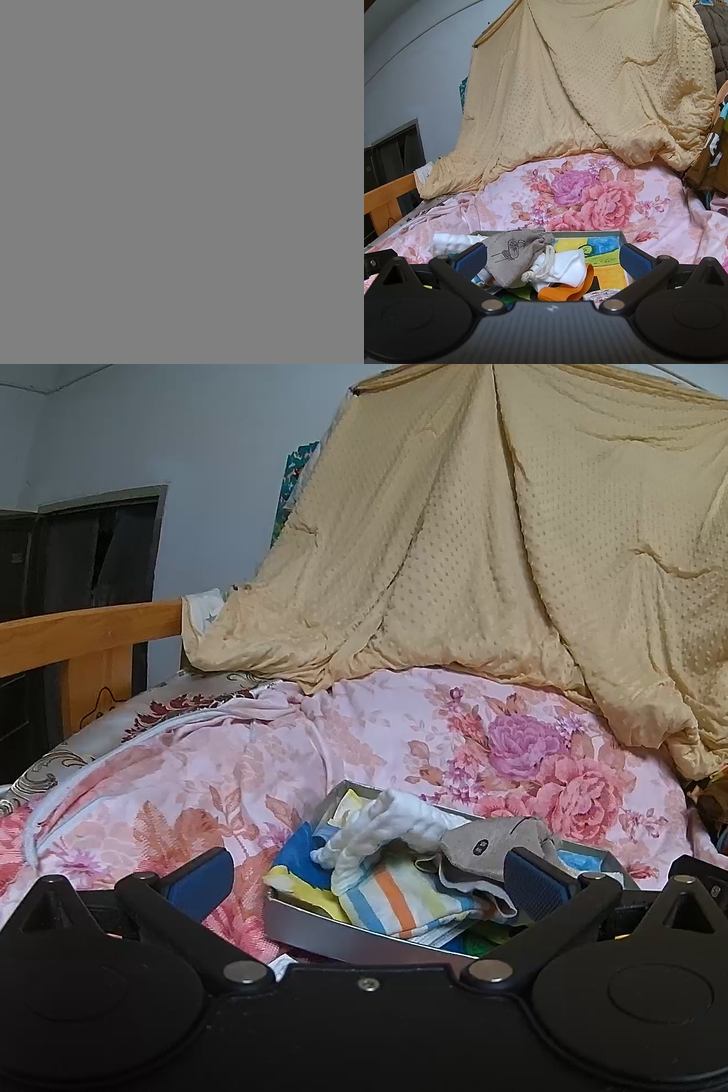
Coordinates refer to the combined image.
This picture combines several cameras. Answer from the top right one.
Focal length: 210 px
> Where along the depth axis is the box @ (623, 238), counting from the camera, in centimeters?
37.5
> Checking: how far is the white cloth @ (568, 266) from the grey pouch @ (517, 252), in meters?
0.070
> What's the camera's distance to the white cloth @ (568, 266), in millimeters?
260
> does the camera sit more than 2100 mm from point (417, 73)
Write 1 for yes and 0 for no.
0
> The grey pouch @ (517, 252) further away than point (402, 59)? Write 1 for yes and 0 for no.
0
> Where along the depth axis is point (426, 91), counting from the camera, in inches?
49.0
